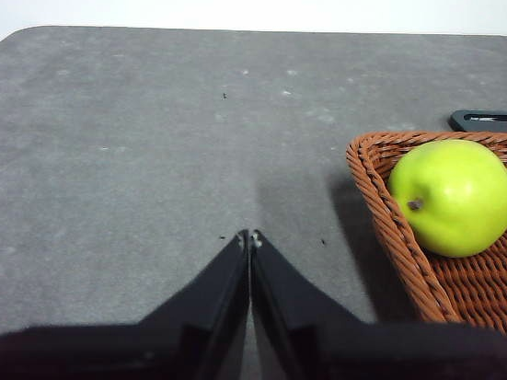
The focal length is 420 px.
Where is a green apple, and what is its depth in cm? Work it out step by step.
Location: (452, 187)
Endpoints: (427, 143), (486, 247)
Size in pixels = sqrt((486 - 427)^2 + (247 - 143)^2) = 120 px
True size: about 7.1 cm
Distance from the camera = focal length * true size / size in pixels = 420 * 7.1 / 120 = 24.9 cm
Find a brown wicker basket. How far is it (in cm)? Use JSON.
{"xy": [487, 288], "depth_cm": 25.7}
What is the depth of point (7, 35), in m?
0.676
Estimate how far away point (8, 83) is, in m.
0.519
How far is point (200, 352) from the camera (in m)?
0.065
